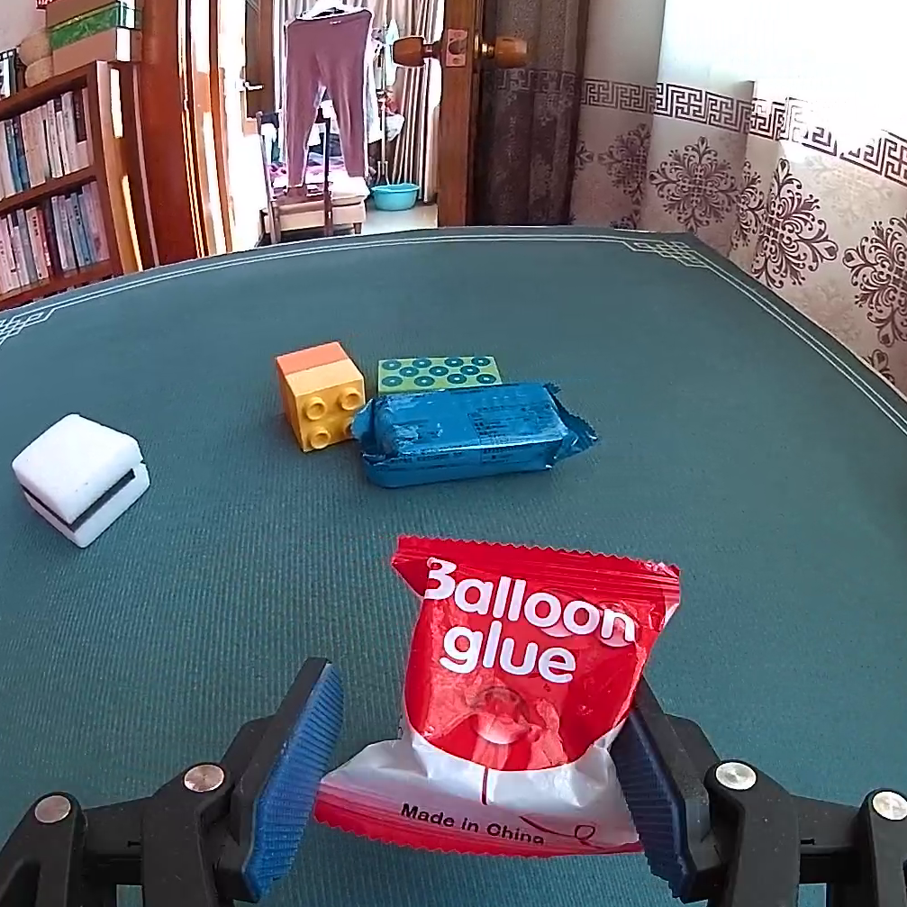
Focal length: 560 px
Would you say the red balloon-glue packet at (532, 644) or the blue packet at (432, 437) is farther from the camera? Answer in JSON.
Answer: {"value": "blue packet"}
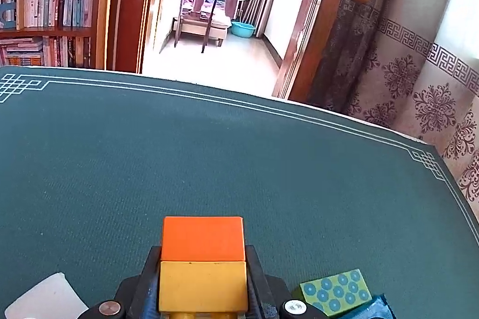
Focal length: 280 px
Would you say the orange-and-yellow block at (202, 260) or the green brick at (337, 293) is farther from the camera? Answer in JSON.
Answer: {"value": "green brick"}
